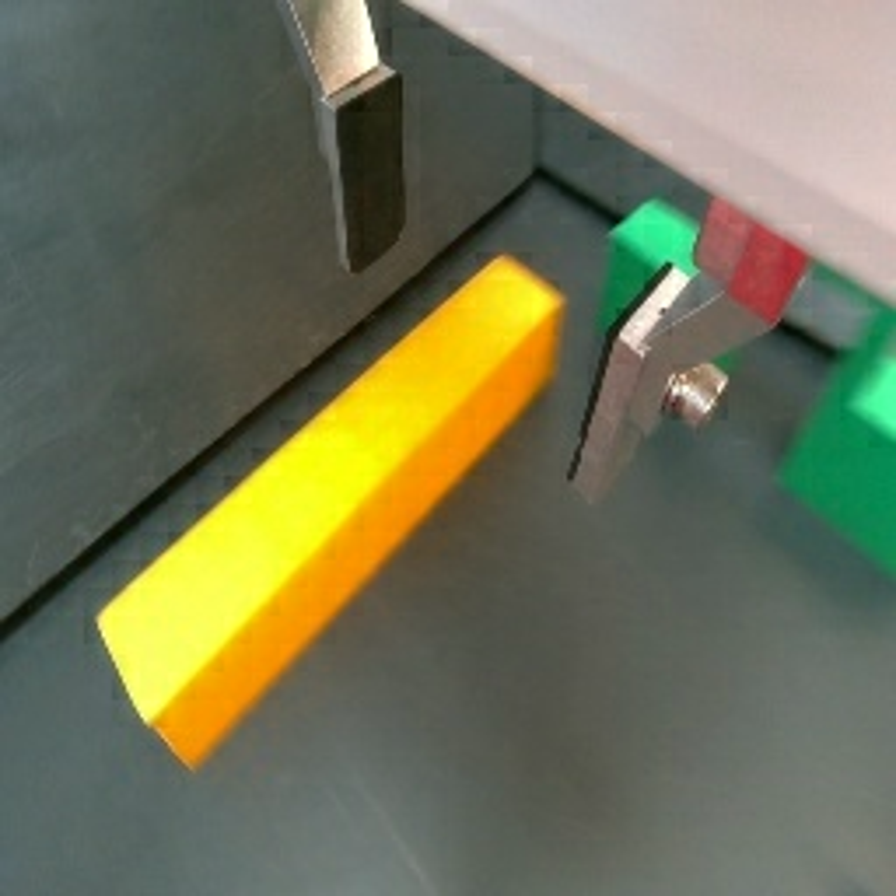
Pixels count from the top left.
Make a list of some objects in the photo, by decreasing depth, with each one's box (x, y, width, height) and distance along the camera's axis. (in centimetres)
- green block: [598, 200, 137, 171], 24.8 cm
- green block: [780, 312, 116, 262], 21.1 cm
- yellow rectangular block: [98, 259, 462, 507], 17.2 cm

